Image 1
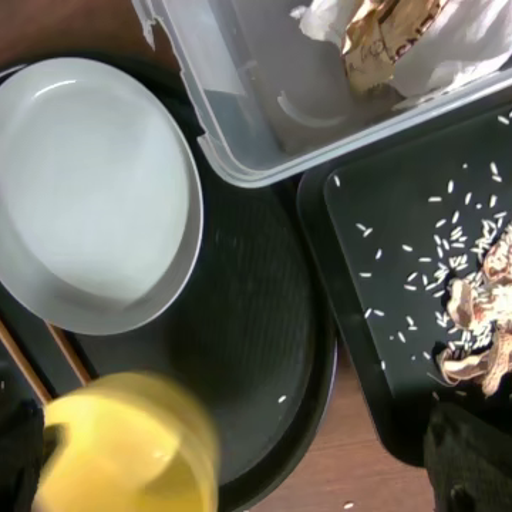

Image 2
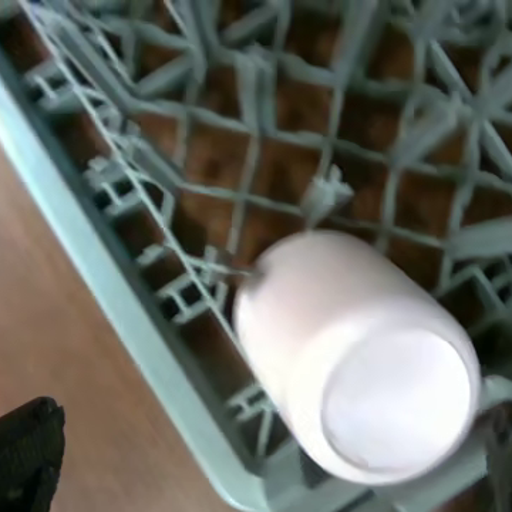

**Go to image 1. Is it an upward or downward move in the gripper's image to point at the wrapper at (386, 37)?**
up

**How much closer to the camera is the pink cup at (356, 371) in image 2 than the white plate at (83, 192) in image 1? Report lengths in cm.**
19.7 centimetres

